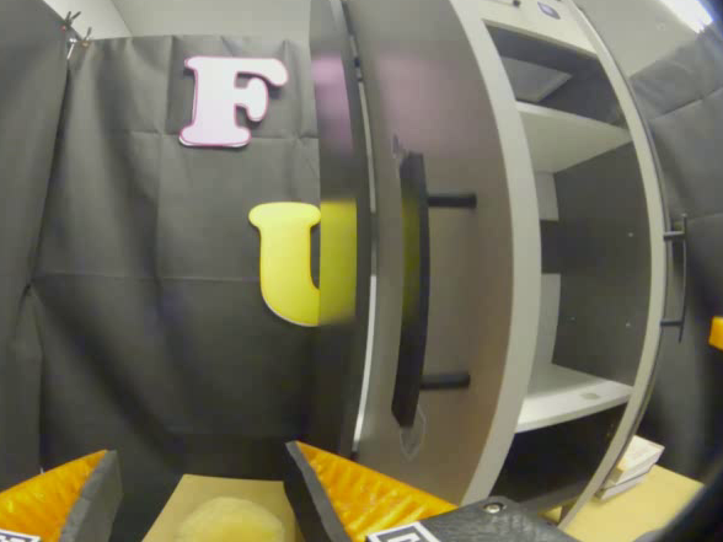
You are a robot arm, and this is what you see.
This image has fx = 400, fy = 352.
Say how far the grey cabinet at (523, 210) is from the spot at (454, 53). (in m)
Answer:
0.111 meters.
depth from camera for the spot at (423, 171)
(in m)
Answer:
0.193 meters.
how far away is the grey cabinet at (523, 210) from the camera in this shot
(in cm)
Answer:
17.1 centimeters.
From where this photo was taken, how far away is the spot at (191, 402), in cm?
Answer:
81.1 centimeters.
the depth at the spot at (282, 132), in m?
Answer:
0.971 meters.
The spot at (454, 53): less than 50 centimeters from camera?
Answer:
Yes.
